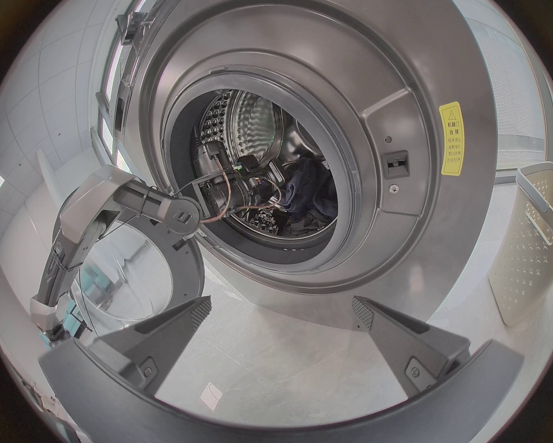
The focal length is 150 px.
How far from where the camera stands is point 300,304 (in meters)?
0.359

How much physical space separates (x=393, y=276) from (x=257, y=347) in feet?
1.671

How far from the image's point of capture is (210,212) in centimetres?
21.1

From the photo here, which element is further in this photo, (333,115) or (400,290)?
(400,290)

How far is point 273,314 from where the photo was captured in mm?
529

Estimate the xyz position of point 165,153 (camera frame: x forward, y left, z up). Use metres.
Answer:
(0.206, 0.184, 0.112)

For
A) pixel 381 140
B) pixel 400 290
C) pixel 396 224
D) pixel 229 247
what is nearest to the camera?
pixel 381 140

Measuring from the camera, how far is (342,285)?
0.231m

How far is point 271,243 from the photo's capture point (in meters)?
0.339

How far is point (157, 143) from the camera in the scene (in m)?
0.210

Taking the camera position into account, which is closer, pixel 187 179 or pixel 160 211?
pixel 160 211

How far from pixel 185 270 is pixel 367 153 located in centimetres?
40.5

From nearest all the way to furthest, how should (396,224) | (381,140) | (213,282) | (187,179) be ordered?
1. (381,140)
2. (396,224)
3. (187,179)
4. (213,282)

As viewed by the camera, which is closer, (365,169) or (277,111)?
(365,169)

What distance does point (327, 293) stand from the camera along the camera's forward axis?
0.258 m

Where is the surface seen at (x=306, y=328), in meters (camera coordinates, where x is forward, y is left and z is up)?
(0.429, -0.099, -0.352)

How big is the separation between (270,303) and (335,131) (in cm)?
50.9

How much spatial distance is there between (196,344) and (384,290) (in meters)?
0.769

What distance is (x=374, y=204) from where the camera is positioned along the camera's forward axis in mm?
127

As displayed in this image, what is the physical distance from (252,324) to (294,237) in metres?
0.445

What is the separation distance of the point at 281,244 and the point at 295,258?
2.47 inches

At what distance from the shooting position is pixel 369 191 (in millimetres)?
121

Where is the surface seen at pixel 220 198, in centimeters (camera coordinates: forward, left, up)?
(21.2, 8.1, 3.3)
